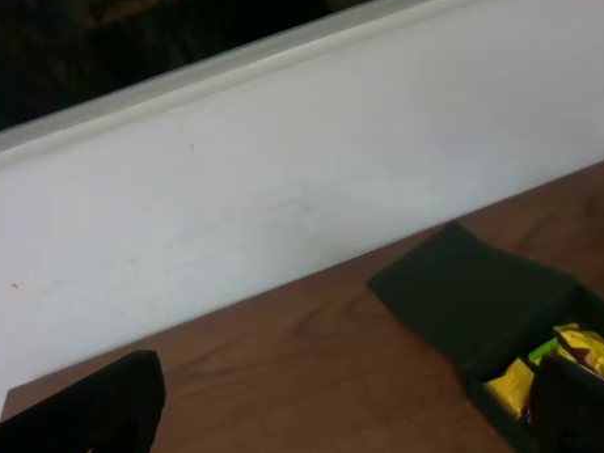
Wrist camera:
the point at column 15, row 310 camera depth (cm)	74.3
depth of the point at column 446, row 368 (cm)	58.3
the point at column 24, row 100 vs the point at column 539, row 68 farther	point at column 24, row 100
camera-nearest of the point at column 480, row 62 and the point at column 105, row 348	point at column 480, row 62
